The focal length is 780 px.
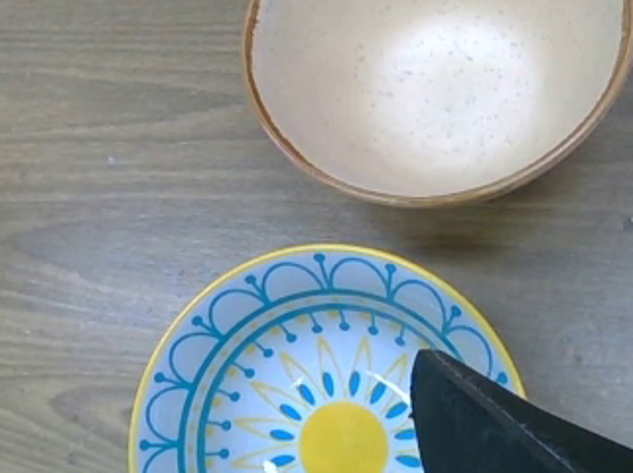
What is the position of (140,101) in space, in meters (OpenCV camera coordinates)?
(-0.077, -0.059, 0.336)

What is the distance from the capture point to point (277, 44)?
26.2 centimetres

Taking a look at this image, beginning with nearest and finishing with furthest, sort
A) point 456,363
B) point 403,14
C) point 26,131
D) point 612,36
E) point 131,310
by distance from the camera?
point 456,363
point 612,36
point 403,14
point 131,310
point 26,131

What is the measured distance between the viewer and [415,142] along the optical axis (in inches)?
11.35

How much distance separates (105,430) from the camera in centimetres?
30.3

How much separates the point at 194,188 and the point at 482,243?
11.6 centimetres

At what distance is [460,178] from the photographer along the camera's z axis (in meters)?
0.278

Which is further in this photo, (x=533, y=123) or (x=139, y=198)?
(x=139, y=198)

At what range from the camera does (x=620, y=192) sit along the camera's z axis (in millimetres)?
277

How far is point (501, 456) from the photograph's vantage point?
0.104 m

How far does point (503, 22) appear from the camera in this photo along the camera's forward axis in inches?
11.26

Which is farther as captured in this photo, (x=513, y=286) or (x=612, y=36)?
(x=513, y=286)

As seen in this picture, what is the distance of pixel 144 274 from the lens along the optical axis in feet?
1.034

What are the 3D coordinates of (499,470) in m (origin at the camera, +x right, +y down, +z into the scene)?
(0.024, 0.031, 0.104)

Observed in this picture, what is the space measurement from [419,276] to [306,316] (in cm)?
4.9

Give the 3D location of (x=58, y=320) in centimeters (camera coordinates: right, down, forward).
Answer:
(-11.1, 3.6, 32.1)

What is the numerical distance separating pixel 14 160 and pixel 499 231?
8.48 inches

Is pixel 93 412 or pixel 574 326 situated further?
pixel 93 412

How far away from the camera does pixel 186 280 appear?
310 mm

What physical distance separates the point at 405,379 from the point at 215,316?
0.224 ft

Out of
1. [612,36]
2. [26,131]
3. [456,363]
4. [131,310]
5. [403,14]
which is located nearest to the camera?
[456,363]

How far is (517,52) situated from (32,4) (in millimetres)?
227

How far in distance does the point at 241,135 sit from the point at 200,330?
10.0 centimetres
